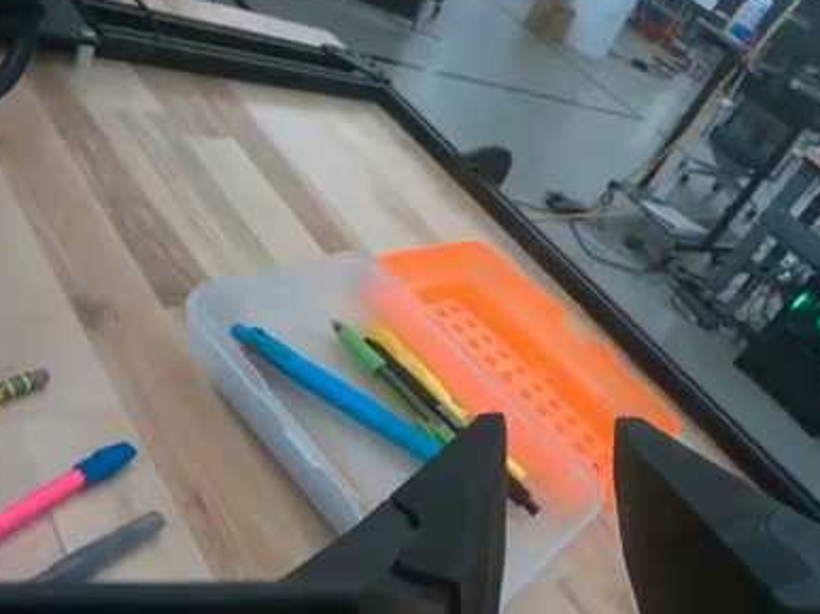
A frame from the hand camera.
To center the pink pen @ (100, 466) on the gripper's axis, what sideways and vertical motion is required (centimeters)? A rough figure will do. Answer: Left by 17 centimetres and down by 10 centimetres
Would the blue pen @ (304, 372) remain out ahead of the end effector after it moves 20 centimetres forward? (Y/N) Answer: Y
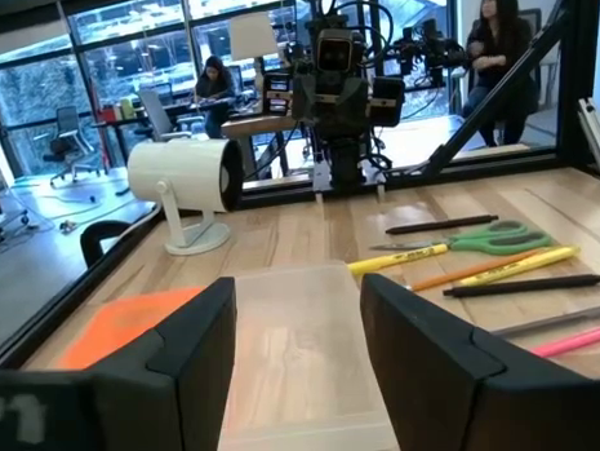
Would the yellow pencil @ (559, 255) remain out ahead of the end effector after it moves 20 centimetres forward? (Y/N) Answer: Y
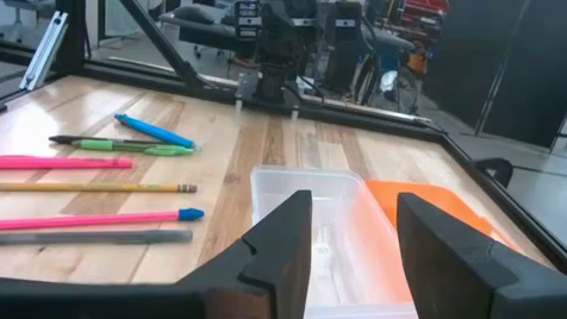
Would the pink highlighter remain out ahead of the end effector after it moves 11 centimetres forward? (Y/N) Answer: Y
